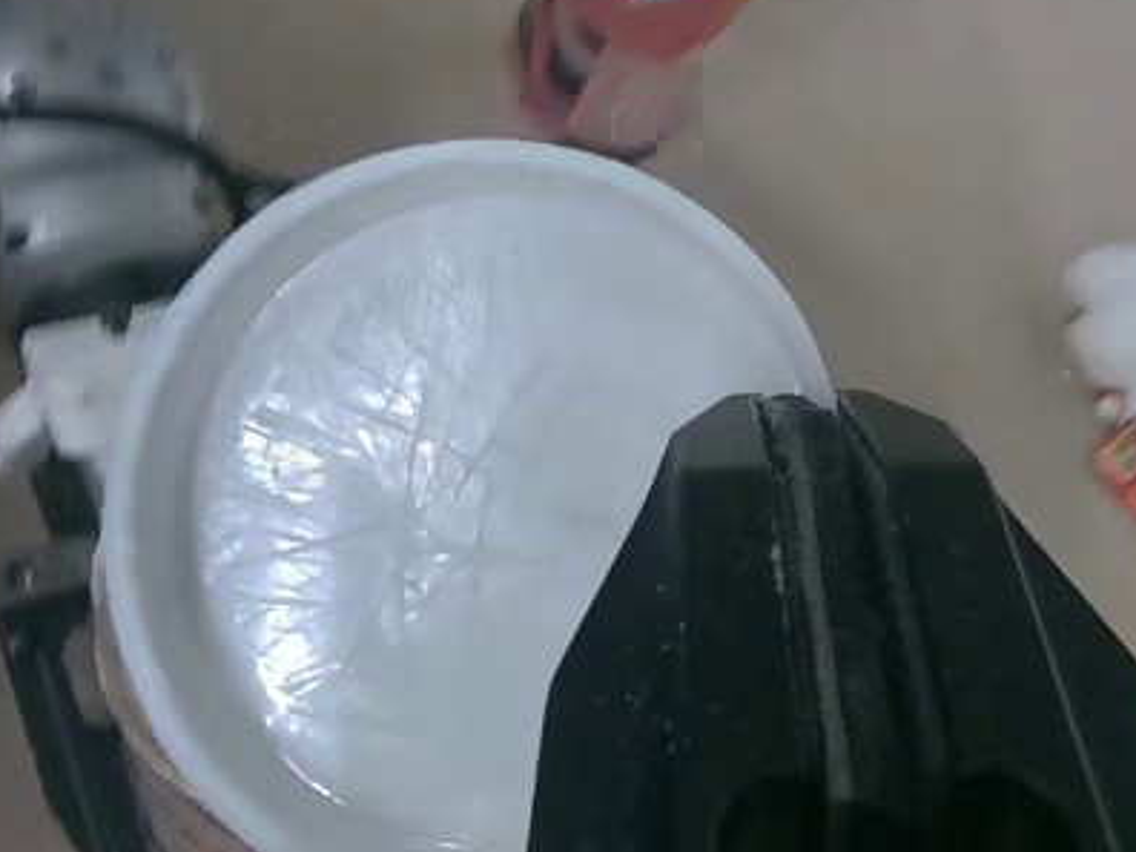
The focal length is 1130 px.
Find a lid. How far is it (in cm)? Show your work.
Pixel: (411, 394)
Endpoints: (218, 814), (614, 165)
Size in the image = √((614 - 218)² + (814 - 165)²) = 760 px
Actual size ≈ 6.9 cm
Depth = focal length · actual size / size in the image = 1130 · 6.9 / 760 = 10.3 cm
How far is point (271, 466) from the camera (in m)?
0.109
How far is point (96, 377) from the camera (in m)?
0.212
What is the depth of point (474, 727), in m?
0.107
